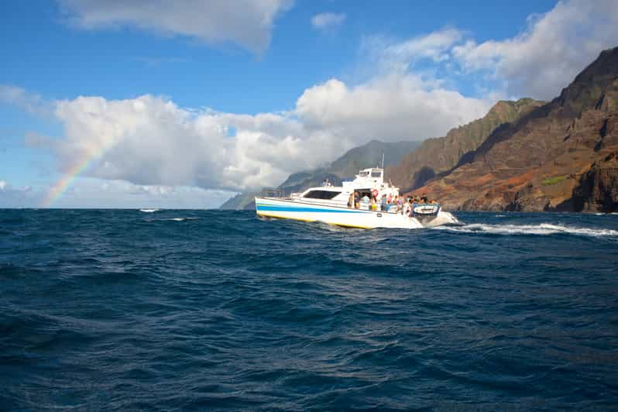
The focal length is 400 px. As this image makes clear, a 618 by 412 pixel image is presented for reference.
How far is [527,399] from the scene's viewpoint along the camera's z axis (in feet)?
16.1

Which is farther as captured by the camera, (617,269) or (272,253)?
(272,253)

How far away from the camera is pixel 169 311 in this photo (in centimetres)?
912

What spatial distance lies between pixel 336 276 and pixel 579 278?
7.83 meters

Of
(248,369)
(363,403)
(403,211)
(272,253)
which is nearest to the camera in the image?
(363,403)

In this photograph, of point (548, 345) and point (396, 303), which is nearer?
point (548, 345)

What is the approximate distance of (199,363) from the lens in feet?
20.2

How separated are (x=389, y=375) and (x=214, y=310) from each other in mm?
4836

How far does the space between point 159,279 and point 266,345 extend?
6.62 m

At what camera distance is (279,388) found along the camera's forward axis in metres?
5.31

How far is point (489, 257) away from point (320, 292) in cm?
1027

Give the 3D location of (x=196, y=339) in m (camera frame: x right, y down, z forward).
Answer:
(-2.05, 2.43, 7.24)

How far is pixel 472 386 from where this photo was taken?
532 cm

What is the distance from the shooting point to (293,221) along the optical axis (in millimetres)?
39188

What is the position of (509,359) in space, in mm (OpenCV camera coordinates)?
(3087, 2371, 6137)

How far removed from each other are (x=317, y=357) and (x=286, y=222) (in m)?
32.3

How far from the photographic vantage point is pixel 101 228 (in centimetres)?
3148

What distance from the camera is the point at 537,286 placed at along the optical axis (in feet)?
38.1

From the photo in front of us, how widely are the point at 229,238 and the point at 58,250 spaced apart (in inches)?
387

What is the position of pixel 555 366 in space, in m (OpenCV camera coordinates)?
(3.62, 2.36, 5.84)

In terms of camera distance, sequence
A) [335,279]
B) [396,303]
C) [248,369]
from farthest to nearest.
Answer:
[335,279] > [396,303] > [248,369]

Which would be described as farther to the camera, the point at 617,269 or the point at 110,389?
the point at 617,269

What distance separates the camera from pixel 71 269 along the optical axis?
13.3 metres
